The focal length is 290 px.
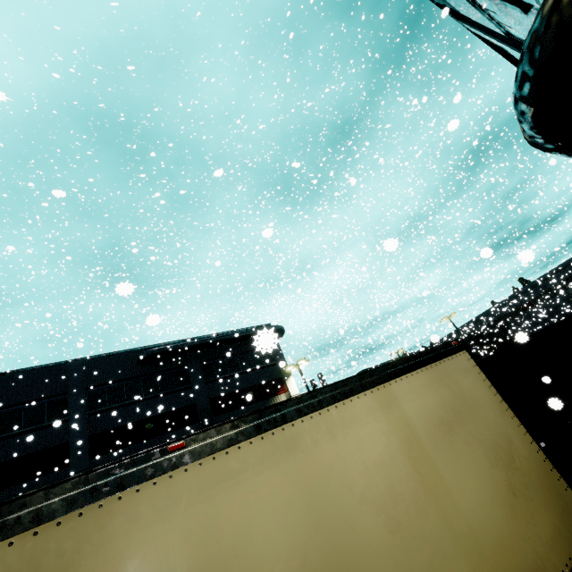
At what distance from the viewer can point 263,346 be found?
6.39 feet

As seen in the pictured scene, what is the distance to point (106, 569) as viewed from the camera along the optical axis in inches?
75.0

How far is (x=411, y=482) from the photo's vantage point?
3092mm

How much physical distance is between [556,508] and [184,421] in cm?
2225

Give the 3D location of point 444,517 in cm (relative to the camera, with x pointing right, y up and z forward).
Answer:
(166, -242, 300)

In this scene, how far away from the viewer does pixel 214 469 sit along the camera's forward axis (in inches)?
97.3

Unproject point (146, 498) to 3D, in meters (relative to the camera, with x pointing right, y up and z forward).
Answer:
(-1.07, -1.63, 2.19)

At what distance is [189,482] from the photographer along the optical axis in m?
2.35

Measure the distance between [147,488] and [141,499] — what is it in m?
0.07

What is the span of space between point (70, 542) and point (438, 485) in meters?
3.43

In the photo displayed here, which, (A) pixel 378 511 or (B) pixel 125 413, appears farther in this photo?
(B) pixel 125 413

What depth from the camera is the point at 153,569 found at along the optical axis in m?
1.98

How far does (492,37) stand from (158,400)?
27.5 metres

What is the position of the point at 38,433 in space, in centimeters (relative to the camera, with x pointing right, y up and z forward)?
(-1551, -929, 1795)

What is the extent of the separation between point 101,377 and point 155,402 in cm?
430

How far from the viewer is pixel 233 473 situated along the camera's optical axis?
8.24ft

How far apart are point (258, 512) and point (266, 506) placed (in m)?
0.08

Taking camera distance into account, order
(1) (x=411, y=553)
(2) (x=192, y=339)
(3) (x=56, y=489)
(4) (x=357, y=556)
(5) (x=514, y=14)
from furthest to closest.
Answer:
(2) (x=192, y=339) > (5) (x=514, y=14) > (1) (x=411, y=553) > (4) (x=357, y=556) > (3) (x=56, y=489)

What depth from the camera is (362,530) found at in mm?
2629

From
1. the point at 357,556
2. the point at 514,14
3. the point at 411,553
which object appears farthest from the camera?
the point at 514,14

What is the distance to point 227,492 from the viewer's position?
2410mm

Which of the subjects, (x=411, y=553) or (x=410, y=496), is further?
(x=410, y=496)

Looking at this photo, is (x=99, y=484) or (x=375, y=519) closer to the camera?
(x=99, y=484)
